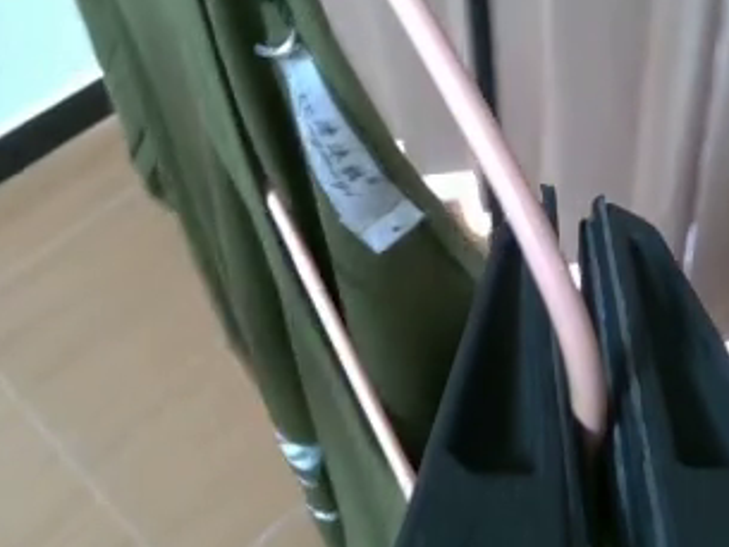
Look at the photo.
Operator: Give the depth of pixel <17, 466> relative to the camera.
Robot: 1387 millimeters
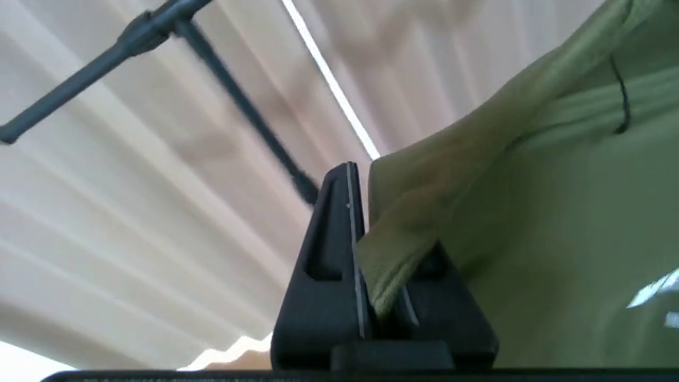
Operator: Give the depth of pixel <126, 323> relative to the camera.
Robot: 1075 millimeters
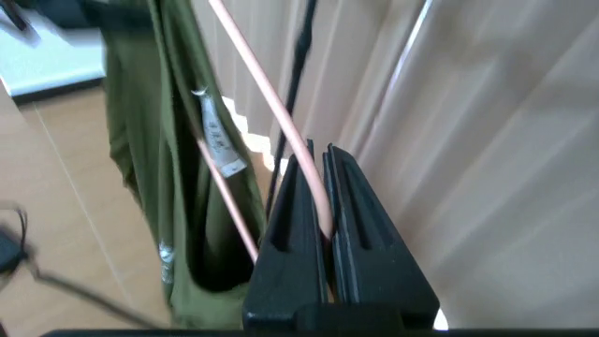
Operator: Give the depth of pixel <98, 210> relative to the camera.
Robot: 1196 millimeters
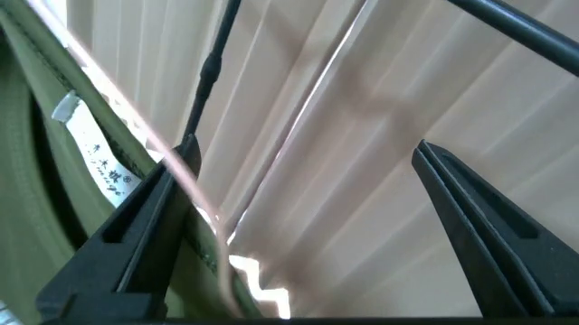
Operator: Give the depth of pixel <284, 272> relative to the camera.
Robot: 969 millimeters
